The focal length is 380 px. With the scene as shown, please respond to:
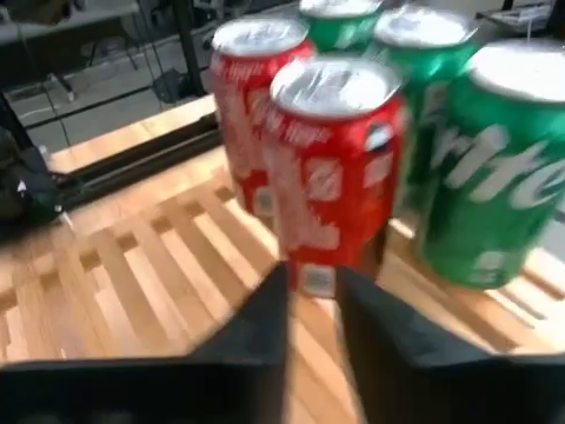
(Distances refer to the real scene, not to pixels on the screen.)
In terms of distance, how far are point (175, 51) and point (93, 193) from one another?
9.572ft

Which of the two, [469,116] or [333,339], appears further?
[333,339]

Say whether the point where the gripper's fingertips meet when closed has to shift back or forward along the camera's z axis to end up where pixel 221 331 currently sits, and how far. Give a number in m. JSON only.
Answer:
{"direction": "back", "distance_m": 0.043}

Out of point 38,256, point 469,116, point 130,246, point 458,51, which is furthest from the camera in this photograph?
point 38,256

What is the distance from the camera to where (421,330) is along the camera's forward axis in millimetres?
66

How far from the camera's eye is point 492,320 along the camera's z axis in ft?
0.689

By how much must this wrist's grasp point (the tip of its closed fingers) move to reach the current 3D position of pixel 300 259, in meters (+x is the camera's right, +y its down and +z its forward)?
(-0.002, 0.007, 0.098)

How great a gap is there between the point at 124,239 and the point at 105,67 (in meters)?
3.376

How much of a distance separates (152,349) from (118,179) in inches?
17.32

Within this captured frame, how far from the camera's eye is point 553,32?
232.2cm

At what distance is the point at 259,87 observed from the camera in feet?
0.667

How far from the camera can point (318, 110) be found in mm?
151

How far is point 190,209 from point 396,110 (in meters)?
0.189

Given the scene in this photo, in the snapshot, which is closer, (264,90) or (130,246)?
(264,90)

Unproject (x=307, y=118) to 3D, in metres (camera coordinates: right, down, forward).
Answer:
(0.010, -0.037, 0.151)

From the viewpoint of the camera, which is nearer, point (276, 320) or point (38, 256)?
point (276, 320)

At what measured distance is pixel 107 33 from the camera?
2.797ft

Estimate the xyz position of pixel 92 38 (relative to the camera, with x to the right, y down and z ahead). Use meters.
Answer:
(-0.420, -0.383, 0.838)

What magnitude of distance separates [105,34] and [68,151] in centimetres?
33.3

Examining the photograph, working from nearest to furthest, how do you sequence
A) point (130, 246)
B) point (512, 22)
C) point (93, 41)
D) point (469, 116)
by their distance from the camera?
1. point (469, 116)
2. point (130, 246)
3. point (93, 41)
4. point (512, 22)

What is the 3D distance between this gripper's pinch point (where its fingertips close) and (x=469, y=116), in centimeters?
10.7

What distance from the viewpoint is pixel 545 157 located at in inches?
6.01

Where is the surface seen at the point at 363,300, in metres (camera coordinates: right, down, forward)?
(0.017, 0.019, 0.079)

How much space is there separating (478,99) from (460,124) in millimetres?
13

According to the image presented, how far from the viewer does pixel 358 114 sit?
148 mm

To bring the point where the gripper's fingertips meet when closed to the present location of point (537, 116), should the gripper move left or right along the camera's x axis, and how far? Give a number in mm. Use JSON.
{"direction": "right", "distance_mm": 89}

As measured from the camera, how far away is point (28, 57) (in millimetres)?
778
